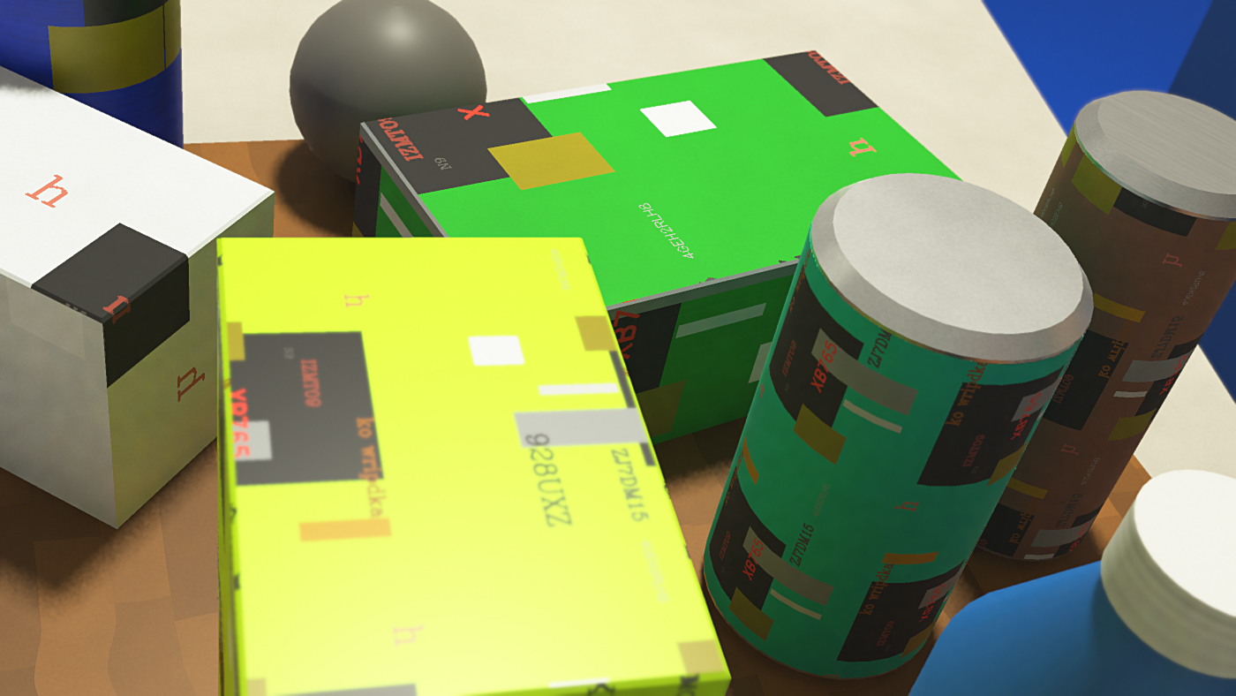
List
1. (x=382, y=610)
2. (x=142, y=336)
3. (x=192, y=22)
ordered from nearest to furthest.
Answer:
(x=382, y=610) < (x=142, y=336) < (x=192, y=22)

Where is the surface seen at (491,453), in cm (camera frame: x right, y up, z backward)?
(-1.9, -1.6, -21.7)

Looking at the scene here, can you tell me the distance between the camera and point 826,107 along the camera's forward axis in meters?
0.483

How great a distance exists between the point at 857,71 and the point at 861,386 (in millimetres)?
347

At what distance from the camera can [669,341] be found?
40.9 cm

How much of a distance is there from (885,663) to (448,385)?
7.78 inches

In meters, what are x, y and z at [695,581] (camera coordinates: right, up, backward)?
(0.011, -0.033, -0.205)

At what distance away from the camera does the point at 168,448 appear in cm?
38.7

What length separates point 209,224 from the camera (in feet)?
1.199

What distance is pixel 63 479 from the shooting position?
0.378 meters

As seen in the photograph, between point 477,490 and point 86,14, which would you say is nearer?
point 477,490

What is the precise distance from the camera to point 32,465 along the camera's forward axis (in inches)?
15.00

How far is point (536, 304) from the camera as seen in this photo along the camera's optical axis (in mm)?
244

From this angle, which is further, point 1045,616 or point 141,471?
point 141,471

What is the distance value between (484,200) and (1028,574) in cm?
19.2

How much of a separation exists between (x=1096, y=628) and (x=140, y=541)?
0.251 meters

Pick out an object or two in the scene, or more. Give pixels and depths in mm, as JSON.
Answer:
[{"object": "ball", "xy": [378, 72], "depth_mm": 465}]

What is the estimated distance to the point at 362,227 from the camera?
1.467 ft
